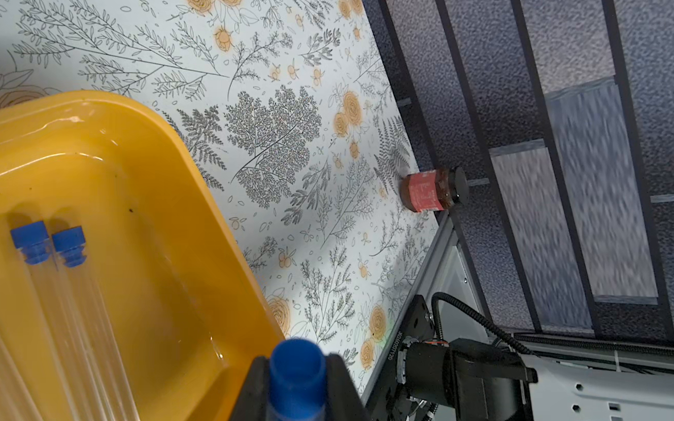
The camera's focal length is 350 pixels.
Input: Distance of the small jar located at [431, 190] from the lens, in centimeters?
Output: The small jar located at [431, 190] sits 51.7 centimeters from the camera.
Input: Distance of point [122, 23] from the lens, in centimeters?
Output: Point [122, 23] sits 22.6 centimeters from the camera.
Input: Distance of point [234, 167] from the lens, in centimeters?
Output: Point [234, 167] sits 30.2 centimeters from the camera.
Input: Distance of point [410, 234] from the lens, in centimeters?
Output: Point [410, 234] sits 57.1 centimeters from the camera.
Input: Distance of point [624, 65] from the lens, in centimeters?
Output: Point [624, 65] sits 48.8 centimeters from the camera.
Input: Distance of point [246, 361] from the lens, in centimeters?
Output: Point [246, 361] sits 27.2 centimeters from the camera.
